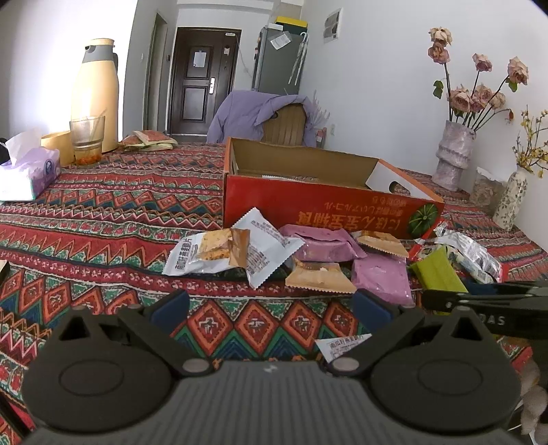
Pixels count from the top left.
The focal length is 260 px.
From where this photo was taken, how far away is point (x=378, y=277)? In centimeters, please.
It's 23.0 centimeters away.

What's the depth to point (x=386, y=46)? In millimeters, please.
I'd say 1162 millimeters.

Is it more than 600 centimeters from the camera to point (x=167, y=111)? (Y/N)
N.

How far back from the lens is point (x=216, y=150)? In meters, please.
Somewhere near 0.637 meters.

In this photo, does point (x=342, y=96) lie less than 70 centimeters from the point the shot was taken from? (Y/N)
N.

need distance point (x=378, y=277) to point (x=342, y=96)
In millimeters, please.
About 1959 millimeters.

